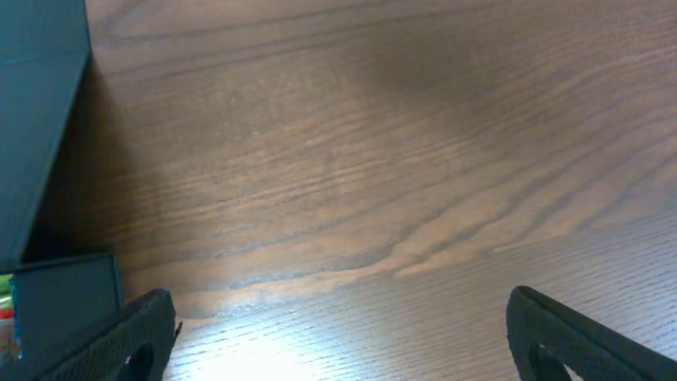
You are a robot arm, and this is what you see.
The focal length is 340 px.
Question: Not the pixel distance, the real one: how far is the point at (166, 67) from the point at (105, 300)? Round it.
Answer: About 19 cm apart.

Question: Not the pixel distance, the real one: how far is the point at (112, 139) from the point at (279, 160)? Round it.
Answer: About 14 cm apart.

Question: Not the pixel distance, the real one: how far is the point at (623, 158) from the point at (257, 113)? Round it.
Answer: About 29 cm apart.

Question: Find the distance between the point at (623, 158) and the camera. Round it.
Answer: Depth: 27 cm.

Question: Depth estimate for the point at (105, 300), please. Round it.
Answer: The depth is 25 cm.

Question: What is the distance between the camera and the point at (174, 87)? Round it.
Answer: The camera is 28 cm from the point at (174, 87).

